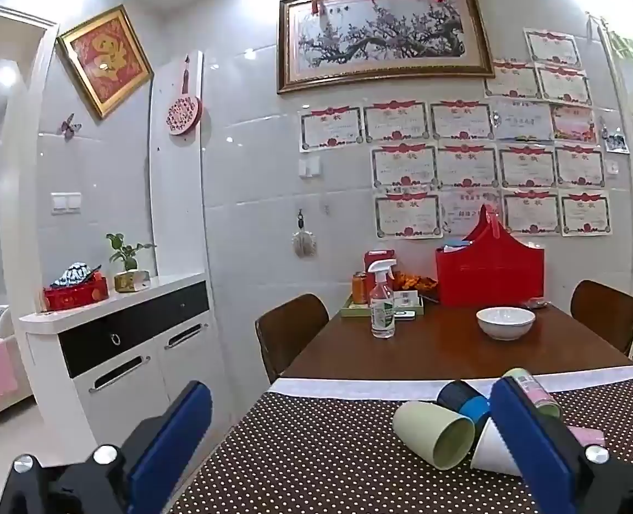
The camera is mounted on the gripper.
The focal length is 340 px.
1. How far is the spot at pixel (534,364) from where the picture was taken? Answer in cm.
Somewhere near 62.1 centimeters.
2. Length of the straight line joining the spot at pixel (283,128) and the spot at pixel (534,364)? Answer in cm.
Just about 137.8 centimeters.
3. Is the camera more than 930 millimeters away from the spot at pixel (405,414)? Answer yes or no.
No.
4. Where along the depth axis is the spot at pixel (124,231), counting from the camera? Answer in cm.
Roughly 153.1 centimeters from the viewpoint.
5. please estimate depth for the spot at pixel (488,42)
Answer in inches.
The camera is 46.6 inches from the spot at pixel (488,42).
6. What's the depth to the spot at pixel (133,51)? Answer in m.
The camera is 1.463 meters from the spot at pixel (133,51).
